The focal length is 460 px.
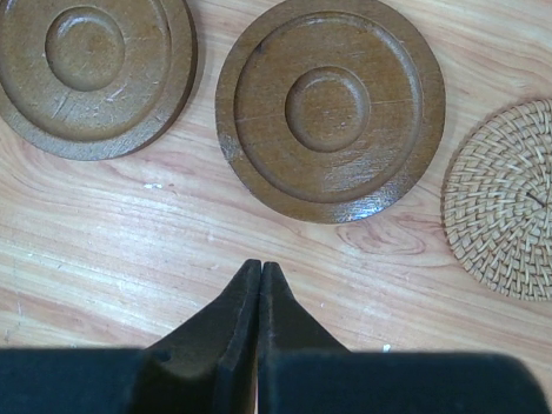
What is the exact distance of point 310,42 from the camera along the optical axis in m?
0.217

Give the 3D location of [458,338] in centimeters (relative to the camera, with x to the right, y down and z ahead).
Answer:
(9.6, 6.9, 23.8)

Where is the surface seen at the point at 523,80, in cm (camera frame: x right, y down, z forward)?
(12.0, -6.1, 21.9)

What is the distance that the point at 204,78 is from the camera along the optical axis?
0.231 metres

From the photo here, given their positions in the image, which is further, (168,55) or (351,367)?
(168,55)

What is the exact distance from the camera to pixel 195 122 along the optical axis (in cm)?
23.4

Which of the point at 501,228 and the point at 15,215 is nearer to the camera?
the point at 501,228

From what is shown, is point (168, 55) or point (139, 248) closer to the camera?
point (168, 55)

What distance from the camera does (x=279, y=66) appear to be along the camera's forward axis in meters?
0.219

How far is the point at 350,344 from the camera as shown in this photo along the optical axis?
0.797 ft

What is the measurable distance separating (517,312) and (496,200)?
62 mm

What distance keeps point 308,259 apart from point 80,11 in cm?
16.8

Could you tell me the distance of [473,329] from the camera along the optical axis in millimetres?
237

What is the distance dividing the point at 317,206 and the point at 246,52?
0.265 feet

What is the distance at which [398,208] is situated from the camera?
0.232 meters

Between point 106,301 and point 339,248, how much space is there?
5.12 inches

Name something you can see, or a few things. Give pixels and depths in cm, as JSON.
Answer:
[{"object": "ringed brown disc", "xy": [330, 105], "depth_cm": 22.2}]

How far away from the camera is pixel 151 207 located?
242mm
